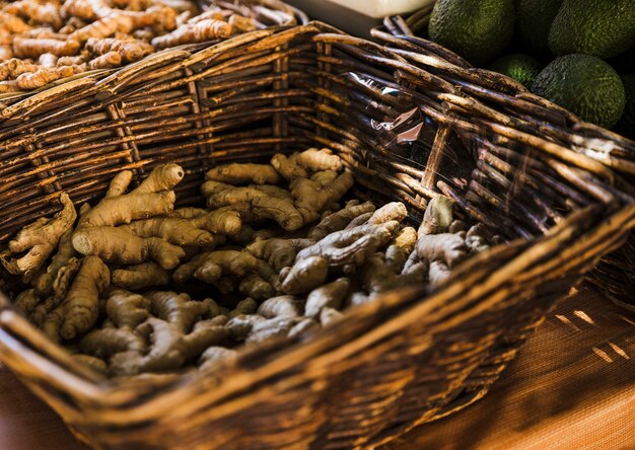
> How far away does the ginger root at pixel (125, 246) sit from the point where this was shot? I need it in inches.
roughly 33.3in
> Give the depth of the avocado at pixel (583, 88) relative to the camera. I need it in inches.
roughly 31.7in
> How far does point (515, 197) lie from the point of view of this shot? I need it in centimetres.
roughly 77.8cm
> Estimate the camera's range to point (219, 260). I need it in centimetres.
roughly 84.8cm
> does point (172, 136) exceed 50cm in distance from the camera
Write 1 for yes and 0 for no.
1
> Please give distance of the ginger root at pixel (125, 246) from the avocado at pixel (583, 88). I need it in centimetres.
roughly 46.7cm
